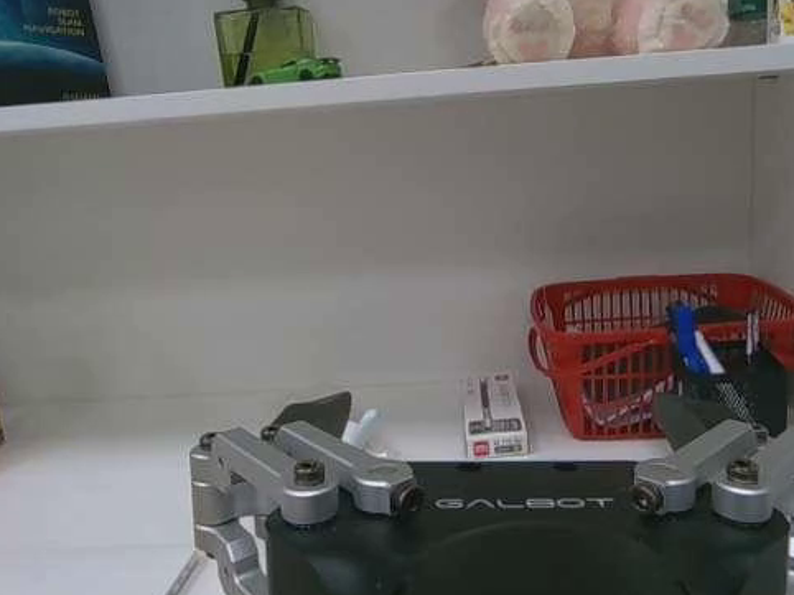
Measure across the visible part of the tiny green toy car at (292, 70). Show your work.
Real size ≈ 7.5 cm
Endpoints: (255, 74), (340, 66)
Apparent size = √((340 - 255)² + (74 - 66)²) = 85 px
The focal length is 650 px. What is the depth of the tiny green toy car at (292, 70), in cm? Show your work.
Distance = focal length · real size / apparent size = 650 · 7.5 / 85 = 57.4 cm
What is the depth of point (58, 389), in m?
0.804
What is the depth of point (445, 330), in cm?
76.5
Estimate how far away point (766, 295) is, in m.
0.675
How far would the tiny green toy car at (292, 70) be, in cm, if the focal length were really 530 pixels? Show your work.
Distance = focal length · real size / apparent size = 530 · 7.5 / 85 = 46.8 cm
